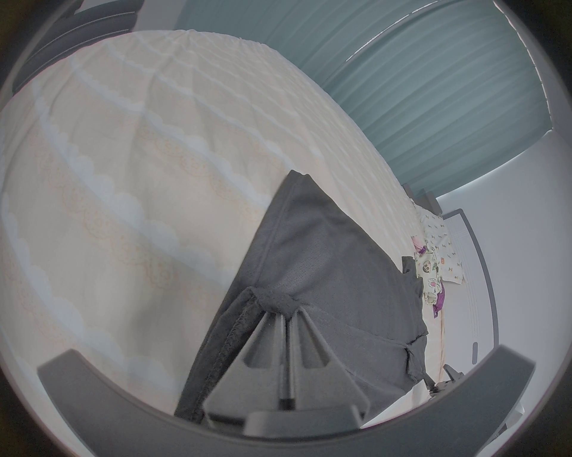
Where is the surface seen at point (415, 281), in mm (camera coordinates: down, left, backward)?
(156, -383, -356)

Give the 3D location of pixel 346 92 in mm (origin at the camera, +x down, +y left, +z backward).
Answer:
(-1085, -485, -927)

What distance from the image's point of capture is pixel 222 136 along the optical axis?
0.14 m

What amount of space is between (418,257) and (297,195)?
2.069ft

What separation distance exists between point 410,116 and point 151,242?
1.68 m

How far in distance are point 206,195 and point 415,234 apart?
978 mm

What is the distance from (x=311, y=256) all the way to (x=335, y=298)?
0.05 meters

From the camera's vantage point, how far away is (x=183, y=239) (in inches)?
3.60

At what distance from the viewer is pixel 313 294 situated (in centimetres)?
13.4

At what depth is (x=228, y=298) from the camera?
0.315ft

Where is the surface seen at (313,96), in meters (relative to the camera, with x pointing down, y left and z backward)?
(-0.499, -0.110, -0.470)

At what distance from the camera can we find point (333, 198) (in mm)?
225

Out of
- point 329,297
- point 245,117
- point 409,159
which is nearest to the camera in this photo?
point 329,297

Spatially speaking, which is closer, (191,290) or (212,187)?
(191,290)

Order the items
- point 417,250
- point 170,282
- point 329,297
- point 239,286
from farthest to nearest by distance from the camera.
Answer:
point 417,250, point 329,297, point 239,286, point 170,282

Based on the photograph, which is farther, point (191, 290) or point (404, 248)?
point (404, 248)

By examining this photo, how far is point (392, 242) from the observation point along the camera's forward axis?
0.35 metres

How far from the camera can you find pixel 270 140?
0.19 metres

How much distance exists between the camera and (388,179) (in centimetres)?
71.8

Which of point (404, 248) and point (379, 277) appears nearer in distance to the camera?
point (379, 277)

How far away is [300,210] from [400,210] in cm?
68.0

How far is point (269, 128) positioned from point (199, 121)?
10.0 centimetres

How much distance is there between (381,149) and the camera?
1.22 meters
